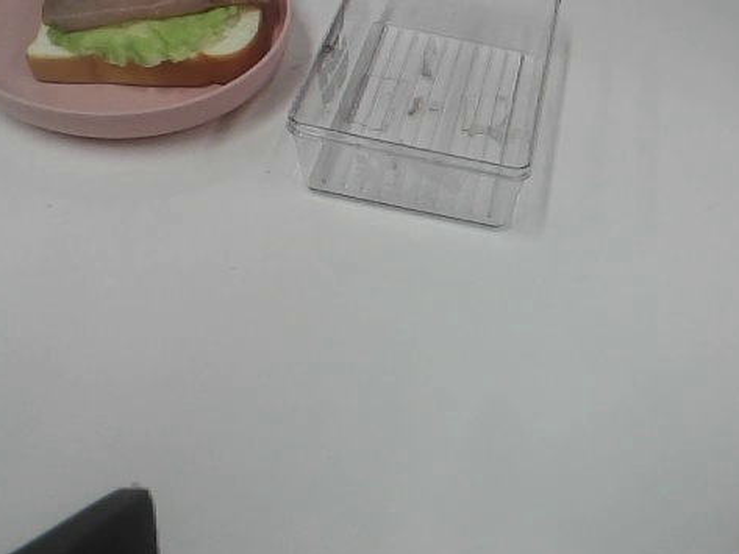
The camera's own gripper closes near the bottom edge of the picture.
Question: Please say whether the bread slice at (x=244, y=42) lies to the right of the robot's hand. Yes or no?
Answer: No

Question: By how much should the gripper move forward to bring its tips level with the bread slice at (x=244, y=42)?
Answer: It's 16.4in.

